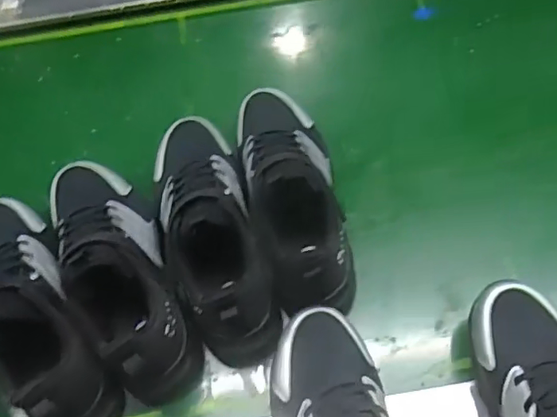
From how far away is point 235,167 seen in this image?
626 mm

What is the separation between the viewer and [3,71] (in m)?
0.776

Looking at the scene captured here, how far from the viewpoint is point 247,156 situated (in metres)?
0.588

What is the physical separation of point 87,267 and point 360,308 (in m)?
0.267

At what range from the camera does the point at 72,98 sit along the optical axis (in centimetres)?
74.4

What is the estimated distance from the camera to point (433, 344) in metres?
0.557

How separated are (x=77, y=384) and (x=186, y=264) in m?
0.143

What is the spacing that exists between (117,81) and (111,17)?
0.103 metres

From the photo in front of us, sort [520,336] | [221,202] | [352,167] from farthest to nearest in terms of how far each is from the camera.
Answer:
[352,167]
[221,202]
[520,336]

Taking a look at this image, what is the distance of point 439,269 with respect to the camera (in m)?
0.593

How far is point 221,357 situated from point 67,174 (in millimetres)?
265

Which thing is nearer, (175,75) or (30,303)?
(30,303)

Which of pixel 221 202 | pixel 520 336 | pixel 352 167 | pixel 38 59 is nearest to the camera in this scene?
pixel 520 336

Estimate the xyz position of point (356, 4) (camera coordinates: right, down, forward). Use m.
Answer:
(0.110, -0.285, 0.793)

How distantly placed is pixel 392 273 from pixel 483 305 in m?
0.112

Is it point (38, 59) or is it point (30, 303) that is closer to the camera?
point (30, 303)

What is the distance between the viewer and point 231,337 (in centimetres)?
55.2

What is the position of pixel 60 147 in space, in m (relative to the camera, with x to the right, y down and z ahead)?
(-0.268, -0.075, 0.709)

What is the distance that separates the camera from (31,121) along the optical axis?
0.736m

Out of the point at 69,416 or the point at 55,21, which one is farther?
the point at 55,21

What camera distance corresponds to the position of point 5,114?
2.453 ft

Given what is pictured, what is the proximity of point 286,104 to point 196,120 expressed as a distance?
104 mm

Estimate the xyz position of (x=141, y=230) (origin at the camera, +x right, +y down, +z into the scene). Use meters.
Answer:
(-0.139, 0.023, 0.583)
